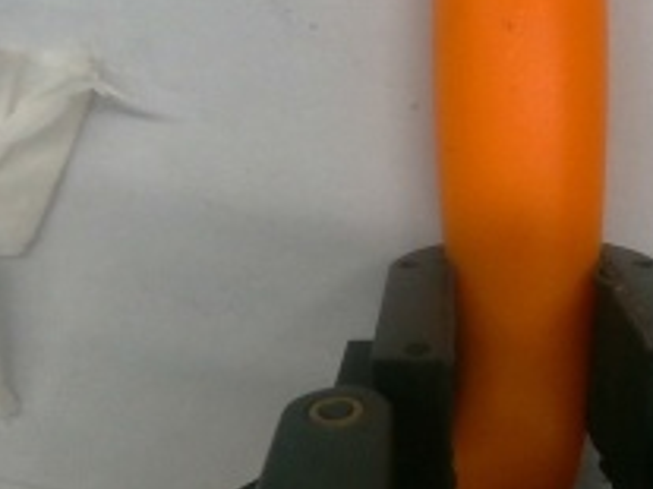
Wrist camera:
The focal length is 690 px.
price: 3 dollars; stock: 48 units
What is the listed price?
3 dollars
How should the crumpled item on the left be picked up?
Gently pinch a raised fold
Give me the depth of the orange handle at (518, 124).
81 mm.
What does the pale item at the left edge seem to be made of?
Thin fabric or paper
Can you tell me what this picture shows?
A dark gripper has its two jaws on either side of a long, smooth orange object above a pale surface, with a crumpled off-white item at the left edge.
